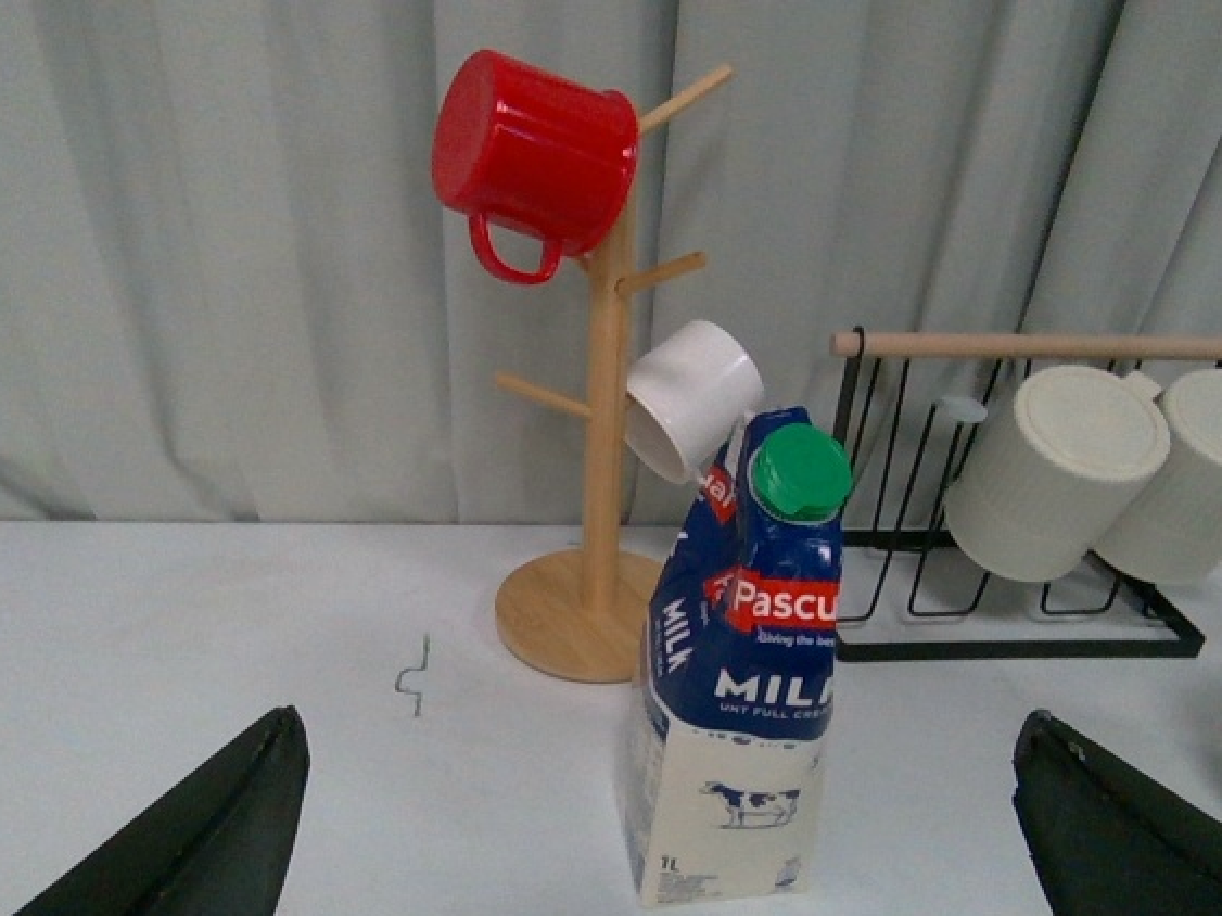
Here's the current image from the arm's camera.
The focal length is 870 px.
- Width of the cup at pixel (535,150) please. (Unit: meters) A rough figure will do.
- 0.09 meters.
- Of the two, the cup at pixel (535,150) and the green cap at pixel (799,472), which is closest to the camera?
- The green cap.
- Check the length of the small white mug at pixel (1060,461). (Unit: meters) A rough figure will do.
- 0.12 meters.
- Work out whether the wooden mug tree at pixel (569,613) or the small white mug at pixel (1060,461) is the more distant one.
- The wooden mug tree.
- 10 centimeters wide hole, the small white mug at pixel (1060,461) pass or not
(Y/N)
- Y.
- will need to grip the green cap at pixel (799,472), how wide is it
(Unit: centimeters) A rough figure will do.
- 3 centimeters.
